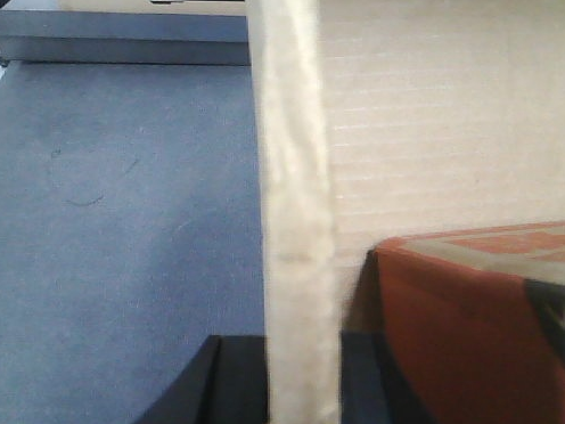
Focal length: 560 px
From where the picture was taken, point x=406, y=79 is about twenty-six centimetres away.
Point x=406, y=79 and point x=504, y=343 sit about sixteen centimetres from each other.
Looking through the camera, point x=445, y=163 is about twenty-six centimetres away.
Point x=190, y=298 and point x=172, y=196 are fourteen centimetres apart.
Point x=440, y=168 lies at roughly twenty-six centimetres from the camera.
